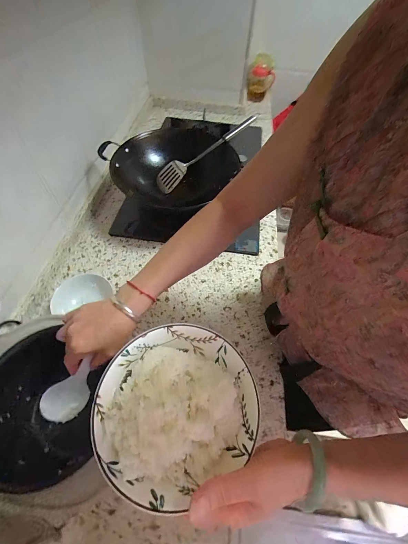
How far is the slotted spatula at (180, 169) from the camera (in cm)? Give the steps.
Edges: (162, 192), (255, 115)
Actual size ≈ 37.1 cm
Size in pixels = √((255 − 162)² + (192 − 115)²) = 121 px
Focal length ≈ 240 px
Depth = focal length × actual size ÷ size in pixels = 240 × 37.1 ÷ 121 = 73.6 cm
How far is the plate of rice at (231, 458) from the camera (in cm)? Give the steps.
Edges: (175, 323), (175, 514)
Actual size ≈ 20.6 cm
Size in pixels = 514 − 323 = 191 px
Depth = focal length × actual size ÷ size in pixels = 240 × 20.6 ÷ 191 = 25.9 cm
